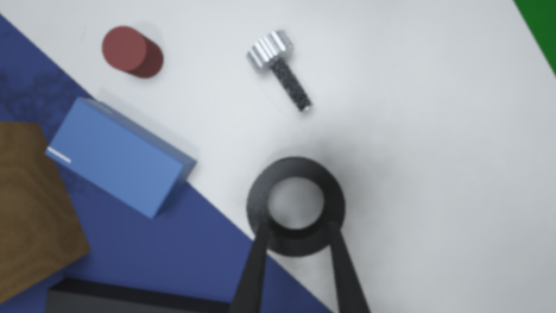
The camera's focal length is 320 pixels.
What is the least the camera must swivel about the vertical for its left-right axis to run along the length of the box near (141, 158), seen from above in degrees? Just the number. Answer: 32
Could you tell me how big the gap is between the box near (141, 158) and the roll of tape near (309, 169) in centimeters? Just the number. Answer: 3.4
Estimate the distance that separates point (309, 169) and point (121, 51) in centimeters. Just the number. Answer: 10.9
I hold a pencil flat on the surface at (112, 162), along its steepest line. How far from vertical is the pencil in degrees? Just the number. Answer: 90
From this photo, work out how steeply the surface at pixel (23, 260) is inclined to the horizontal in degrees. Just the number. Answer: 90
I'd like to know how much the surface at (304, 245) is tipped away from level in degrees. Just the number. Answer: 1
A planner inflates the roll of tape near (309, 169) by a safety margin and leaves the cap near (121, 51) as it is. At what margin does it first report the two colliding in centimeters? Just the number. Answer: 7.9
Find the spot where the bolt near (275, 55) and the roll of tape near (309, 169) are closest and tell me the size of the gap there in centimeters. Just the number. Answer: 2.3
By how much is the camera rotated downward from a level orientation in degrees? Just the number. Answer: 85
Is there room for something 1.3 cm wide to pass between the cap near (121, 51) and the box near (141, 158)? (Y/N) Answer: Y
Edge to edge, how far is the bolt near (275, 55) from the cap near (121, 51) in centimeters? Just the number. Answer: 4.7
